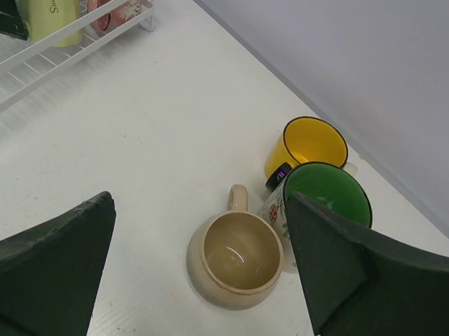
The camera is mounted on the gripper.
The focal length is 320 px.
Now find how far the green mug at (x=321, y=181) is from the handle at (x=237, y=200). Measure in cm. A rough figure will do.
Best guess: 11 centimetres.
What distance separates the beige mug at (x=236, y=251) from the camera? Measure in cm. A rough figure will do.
About 39 centimetres.
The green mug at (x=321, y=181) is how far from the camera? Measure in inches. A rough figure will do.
It's about 15 inches away.
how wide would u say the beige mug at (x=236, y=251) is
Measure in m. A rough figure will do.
It measures about 0.09 metres.
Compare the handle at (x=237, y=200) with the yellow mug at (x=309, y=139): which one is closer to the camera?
The nearer one is the handle.
